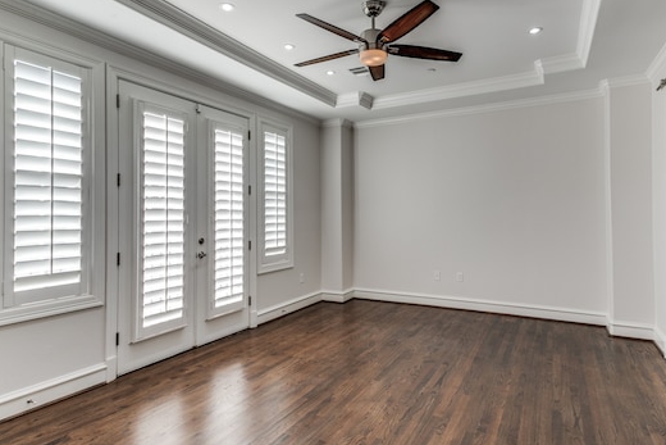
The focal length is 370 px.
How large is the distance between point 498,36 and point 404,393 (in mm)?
3106

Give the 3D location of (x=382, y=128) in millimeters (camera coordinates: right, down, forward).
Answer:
(777, -1451, 5687)

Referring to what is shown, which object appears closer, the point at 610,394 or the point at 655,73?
the point at 610,394

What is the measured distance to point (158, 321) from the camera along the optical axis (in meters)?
3.59

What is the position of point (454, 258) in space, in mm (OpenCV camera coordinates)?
(1717, 500, 5177)

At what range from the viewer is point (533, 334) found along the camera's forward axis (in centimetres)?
407

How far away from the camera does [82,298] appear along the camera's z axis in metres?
3.04

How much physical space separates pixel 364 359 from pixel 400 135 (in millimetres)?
3346

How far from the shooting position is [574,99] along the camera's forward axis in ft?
14.1

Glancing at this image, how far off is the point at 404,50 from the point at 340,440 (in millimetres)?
2718

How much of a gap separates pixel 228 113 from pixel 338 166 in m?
1.97

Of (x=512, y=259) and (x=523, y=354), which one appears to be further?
(x=512, y=259)

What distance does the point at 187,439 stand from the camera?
241 centimetres

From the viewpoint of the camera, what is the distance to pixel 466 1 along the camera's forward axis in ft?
8.70

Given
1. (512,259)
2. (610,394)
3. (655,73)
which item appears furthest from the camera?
(512,259)

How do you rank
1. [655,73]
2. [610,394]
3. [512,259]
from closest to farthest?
[610,394] → [655,73] → [512,259]

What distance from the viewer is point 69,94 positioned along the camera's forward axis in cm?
289

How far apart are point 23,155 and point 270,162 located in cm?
260

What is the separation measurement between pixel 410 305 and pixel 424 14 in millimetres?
4065

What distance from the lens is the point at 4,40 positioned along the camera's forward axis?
2.58 metres

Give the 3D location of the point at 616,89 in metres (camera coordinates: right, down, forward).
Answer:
(3.09, -1.45, 3.80)

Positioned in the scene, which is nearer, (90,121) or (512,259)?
(90,121)

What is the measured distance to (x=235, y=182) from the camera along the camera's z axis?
14.3 ft
